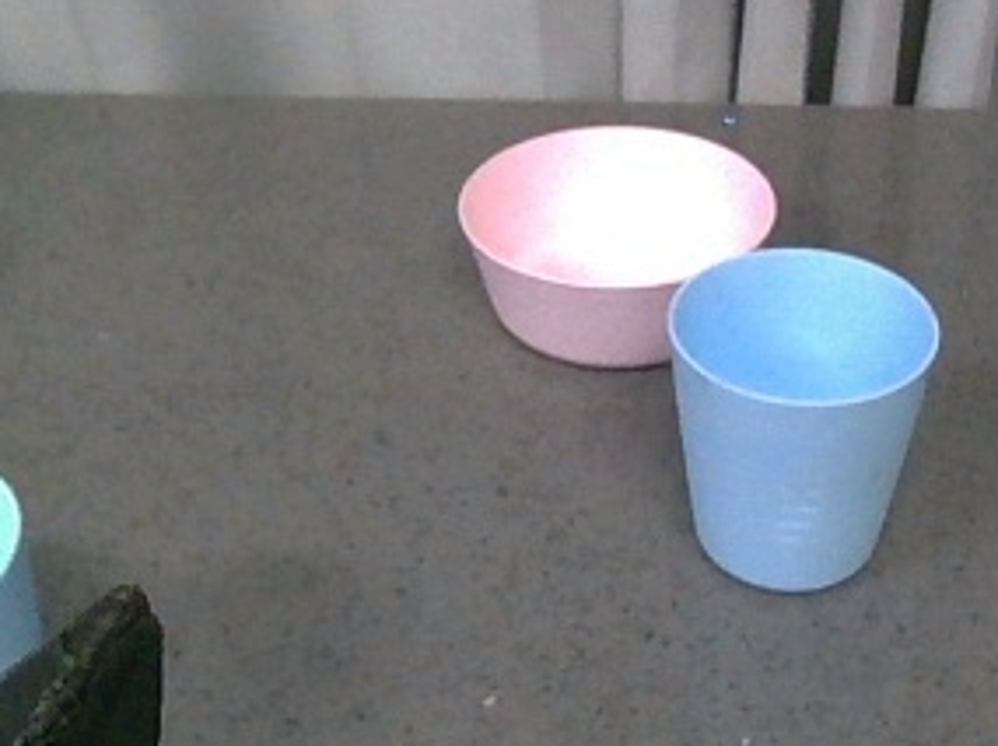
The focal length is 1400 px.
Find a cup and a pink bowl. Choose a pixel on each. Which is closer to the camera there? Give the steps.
Cup: pixel (800, 344), depth: about 43.6 cm
Pink bowl: pixel (590, 222), depth: about 57.8 cm
Depths: 43.6 < 57.8
Closer to the camera: cup
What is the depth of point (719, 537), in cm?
41.6
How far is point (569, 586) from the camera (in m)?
0.420
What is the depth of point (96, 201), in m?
0.622
